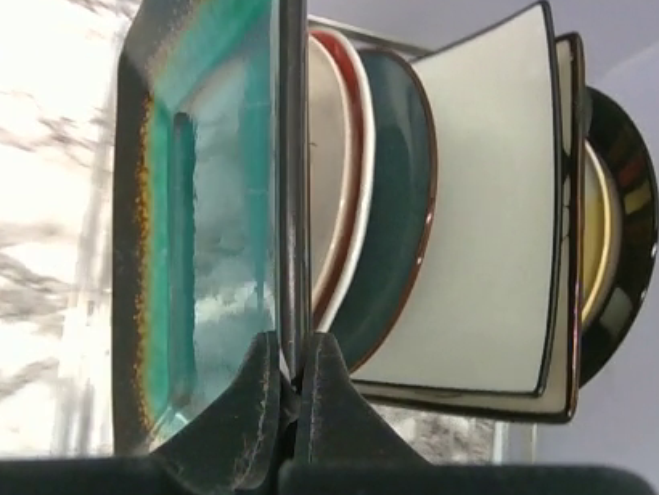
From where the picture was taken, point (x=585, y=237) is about 36.4 centimeters away.
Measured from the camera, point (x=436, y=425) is 53.2 centimeters away.
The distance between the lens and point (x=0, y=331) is 43.4 centimeters.
